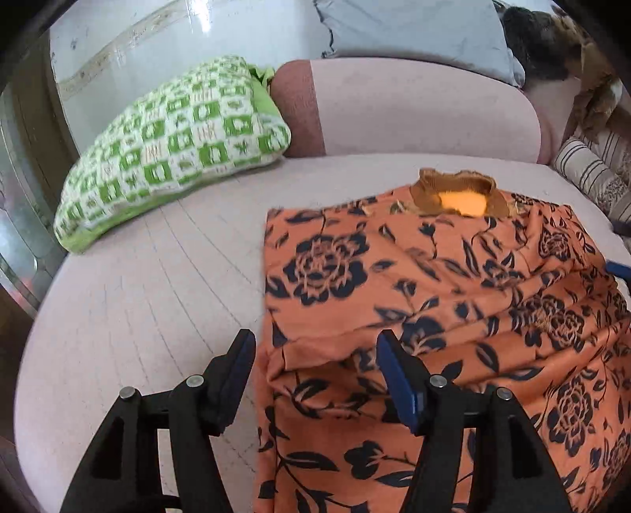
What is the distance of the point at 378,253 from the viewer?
8.20 inches

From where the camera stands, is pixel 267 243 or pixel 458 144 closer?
pixel 267 243

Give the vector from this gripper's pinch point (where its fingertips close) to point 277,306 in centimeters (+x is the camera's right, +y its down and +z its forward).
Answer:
(-3.3, -0.5, 6.6)

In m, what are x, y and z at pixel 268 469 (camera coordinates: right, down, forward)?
(-0.031, 0.125, 0.112)

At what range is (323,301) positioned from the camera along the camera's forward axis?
7.48 inches

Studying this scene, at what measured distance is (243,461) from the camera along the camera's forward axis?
120mm

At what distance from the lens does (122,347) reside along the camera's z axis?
0.609 ft

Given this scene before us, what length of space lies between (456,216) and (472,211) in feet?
0.141

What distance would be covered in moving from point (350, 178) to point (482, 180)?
20.3 cm

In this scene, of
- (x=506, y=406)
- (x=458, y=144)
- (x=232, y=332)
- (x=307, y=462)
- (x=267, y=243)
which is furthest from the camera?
(x=458, y=144)

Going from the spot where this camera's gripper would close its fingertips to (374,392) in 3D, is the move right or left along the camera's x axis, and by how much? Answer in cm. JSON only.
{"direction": "right", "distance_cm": 3.6}

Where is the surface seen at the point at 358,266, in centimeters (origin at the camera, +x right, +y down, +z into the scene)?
(3.3, -0.3, 20.2)

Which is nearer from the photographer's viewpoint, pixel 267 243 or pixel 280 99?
pixel 267 243

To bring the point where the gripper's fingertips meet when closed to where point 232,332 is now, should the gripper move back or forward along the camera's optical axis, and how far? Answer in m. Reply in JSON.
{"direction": "forward", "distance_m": 0.062}

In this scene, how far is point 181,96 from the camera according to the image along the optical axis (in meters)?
0.299

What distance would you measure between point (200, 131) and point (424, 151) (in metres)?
0.450

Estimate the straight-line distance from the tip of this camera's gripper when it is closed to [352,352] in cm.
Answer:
3.4

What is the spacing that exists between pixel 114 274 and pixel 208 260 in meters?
0.182

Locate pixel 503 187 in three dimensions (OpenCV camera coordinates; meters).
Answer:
(0.331, -0.147, 0.323)

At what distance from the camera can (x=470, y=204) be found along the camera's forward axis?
0.870 feet

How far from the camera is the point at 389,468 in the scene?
4.23 inches

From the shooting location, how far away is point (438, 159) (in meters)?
0.405

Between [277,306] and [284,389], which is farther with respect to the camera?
[277,306]

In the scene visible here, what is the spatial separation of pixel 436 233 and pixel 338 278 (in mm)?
119

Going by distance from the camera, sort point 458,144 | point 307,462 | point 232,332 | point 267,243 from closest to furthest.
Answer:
point 307,462 < point 232,332 < point 267,243 < point 458,144

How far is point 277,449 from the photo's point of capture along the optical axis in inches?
4.78

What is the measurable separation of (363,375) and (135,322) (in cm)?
23.5
